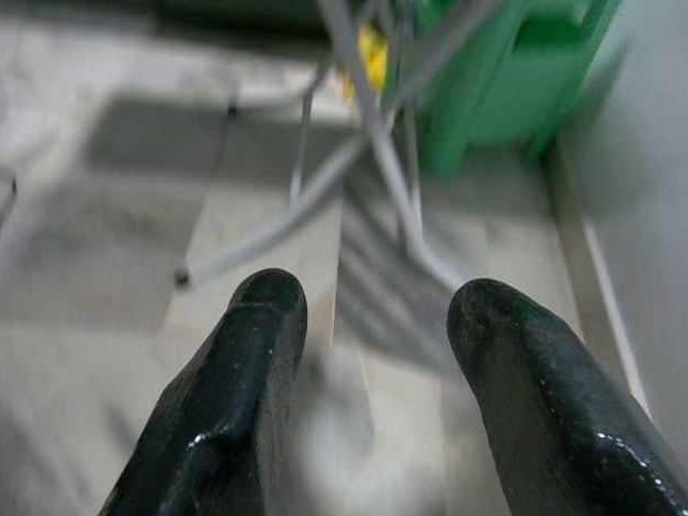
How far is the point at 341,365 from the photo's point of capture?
76.2 cm

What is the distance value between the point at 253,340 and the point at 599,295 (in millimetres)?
895

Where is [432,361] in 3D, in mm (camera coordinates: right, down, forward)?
(154, 179, 783)

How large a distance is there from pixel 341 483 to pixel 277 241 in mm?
432

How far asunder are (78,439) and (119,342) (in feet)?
0.508

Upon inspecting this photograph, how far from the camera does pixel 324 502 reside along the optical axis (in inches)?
25.73

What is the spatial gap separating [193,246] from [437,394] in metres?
0.508

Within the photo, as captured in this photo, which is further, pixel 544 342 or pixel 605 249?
pixel 605 249

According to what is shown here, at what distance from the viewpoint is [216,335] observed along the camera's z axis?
71 millimetres

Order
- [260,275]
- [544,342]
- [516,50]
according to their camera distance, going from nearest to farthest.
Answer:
1. [544,342]
2. [260,275]
3. [516,50]

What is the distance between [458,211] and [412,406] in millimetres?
428

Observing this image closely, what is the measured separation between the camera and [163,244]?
0.835m

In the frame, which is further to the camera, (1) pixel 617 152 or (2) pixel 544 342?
(1) pixel 617 152

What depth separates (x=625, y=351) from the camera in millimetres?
760

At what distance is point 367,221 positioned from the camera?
2.998ft

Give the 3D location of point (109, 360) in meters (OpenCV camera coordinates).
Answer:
(-0.374, 0.163, 0.724)

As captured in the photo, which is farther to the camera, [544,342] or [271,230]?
[271,230]

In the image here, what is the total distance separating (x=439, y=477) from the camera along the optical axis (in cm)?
68.8

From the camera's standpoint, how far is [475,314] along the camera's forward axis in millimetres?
90

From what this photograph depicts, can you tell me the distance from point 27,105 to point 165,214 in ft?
1.410

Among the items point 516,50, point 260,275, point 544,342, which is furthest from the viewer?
point 516,50

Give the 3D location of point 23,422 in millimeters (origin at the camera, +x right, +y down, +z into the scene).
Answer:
(-462, 237, 654)

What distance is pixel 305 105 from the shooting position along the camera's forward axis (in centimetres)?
92.6
